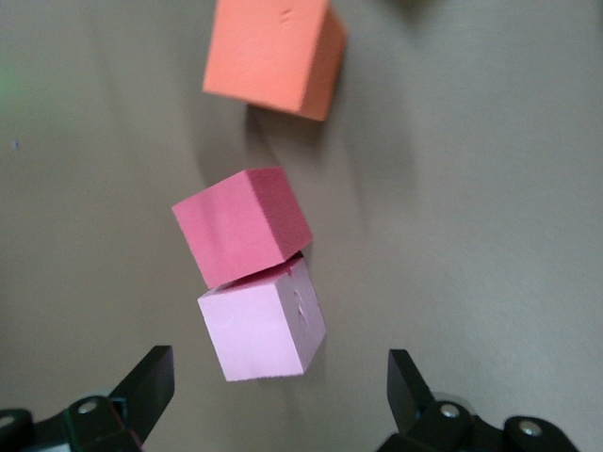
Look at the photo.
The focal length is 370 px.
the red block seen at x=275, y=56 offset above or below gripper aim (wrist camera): 15.3 cm up
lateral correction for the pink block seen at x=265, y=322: left
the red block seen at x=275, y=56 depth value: 19.7 cm
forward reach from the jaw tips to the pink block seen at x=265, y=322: 6.5 cm
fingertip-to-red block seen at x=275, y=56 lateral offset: 0.5 cm left
